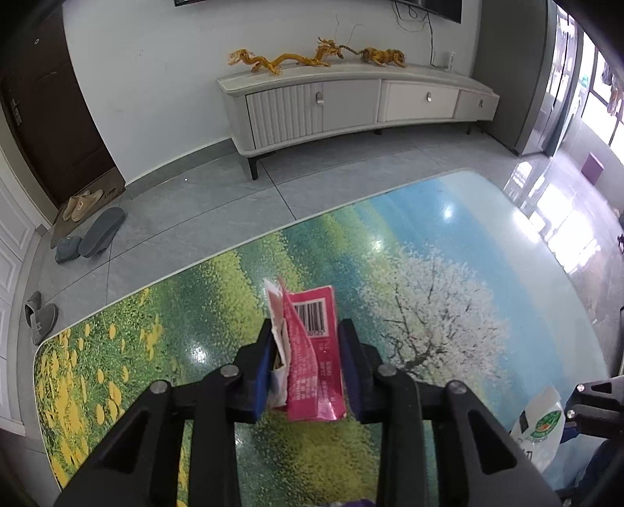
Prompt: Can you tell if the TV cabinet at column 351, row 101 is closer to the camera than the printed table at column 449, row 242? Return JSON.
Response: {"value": false}

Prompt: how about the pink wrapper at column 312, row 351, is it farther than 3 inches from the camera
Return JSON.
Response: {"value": true}

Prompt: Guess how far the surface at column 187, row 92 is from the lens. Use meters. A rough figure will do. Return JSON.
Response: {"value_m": 0.74}

